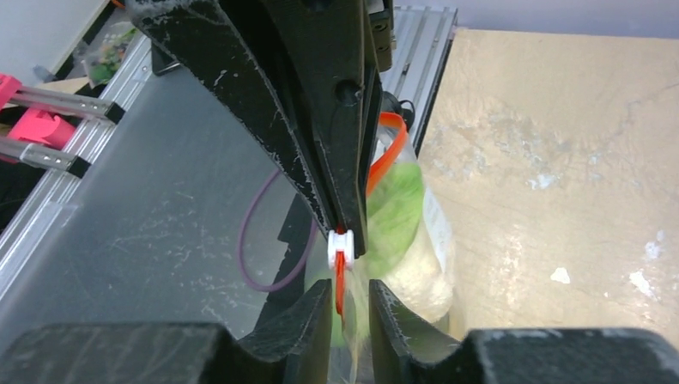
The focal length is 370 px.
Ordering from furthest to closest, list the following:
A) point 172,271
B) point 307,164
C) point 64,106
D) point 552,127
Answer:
point 64,106 → point 172,271 → point 552,127 → point 307,164

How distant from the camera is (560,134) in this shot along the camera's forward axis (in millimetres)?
437

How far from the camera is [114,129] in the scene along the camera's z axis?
650 mm

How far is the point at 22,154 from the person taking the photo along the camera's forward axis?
650 mm

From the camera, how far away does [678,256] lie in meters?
0.349

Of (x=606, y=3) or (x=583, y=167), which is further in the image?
(x=606, y=3)

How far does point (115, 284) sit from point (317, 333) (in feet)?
1.718

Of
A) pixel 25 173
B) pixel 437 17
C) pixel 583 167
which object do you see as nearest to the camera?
pixel 583 167

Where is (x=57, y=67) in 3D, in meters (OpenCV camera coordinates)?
(-1.640, -0.723, 2.206)

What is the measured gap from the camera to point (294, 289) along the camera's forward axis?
0.433m

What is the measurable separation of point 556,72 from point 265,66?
1.627 ft

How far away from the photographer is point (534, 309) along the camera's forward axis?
364 millimetres

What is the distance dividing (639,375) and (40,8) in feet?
9.185

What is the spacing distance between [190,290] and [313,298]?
415mm

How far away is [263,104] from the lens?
0.113 meters

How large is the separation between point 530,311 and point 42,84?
104.40 inches

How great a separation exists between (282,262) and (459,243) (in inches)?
8.26

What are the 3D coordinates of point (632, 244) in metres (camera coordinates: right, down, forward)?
(0.299, 0.053, 0.365)

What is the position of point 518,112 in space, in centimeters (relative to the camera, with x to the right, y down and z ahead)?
(22.9, -10.0, 46.4)

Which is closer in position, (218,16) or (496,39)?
(218,16)

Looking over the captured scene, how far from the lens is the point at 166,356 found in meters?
0.031

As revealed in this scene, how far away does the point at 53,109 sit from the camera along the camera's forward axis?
2.322ft

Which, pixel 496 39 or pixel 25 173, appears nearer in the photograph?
pixel 496 39
